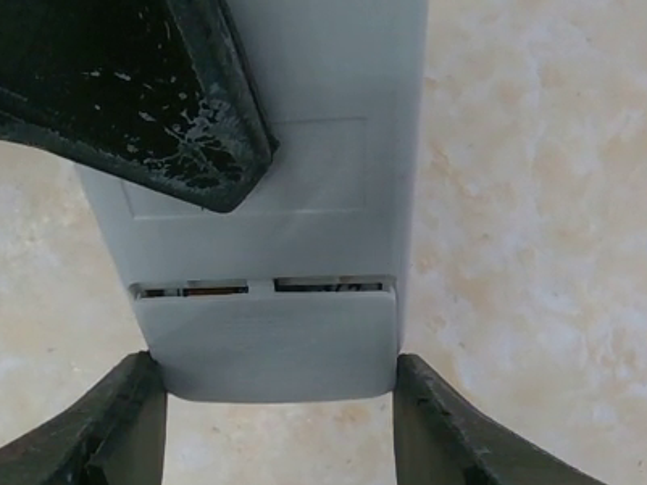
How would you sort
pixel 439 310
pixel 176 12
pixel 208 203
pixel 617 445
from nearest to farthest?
pixel 176 12
pixel 208 203
pixel 439 310
pixel 617 445

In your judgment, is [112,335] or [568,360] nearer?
[112,335]

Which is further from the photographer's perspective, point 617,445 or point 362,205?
point 617,445

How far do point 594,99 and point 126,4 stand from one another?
0.30 m

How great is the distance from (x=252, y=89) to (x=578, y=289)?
0.28 meters

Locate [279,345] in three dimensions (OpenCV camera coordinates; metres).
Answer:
(-0.008, 0.019, 0.129)

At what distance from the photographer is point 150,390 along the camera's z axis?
4.69 inches

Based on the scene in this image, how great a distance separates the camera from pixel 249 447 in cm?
31.8

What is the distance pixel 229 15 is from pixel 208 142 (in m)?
0.01

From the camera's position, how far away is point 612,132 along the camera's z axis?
1.090 feet

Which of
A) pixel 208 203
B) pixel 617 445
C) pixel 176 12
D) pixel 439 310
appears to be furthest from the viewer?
pixel 617 445

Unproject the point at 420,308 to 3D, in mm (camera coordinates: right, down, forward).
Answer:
(44, 31, 325)

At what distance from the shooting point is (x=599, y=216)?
33.5 cm

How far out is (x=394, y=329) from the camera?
12.9 cm

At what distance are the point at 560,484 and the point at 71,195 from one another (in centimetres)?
25.6

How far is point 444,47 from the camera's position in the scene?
0.32m

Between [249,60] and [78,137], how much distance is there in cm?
2.3

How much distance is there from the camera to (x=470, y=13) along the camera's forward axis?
1.034 ft

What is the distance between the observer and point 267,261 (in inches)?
4.58

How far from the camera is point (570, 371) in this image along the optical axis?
0.34 m

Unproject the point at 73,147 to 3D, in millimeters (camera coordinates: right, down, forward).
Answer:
(-31, -12, 87)

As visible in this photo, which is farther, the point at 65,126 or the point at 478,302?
the point at 478,302

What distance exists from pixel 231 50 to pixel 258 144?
0.044 feet
